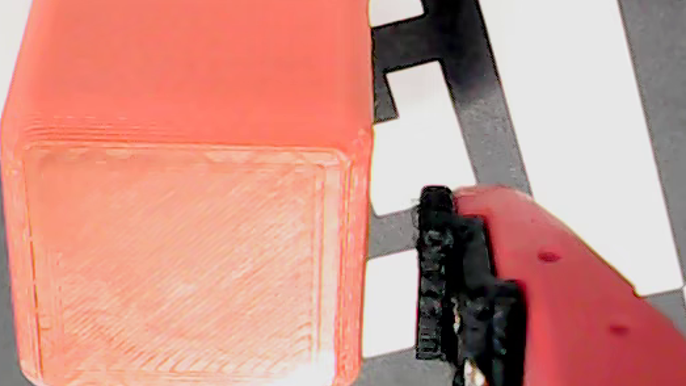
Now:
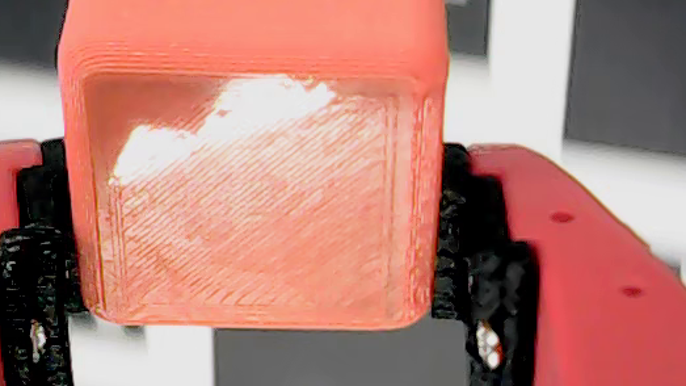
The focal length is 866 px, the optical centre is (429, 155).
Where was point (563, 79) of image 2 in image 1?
out of view
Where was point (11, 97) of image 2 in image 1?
out of view
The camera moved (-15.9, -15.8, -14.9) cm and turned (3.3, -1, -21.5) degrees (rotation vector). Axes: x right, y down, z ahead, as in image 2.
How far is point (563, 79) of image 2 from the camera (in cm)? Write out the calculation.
In image 1: out of view, so can't triangulate
Depth ≈ 18.4 cm
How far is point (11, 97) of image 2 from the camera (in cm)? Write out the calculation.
In image 1: out of view, so can't triangulate
Depth ≈ 20.7 cm
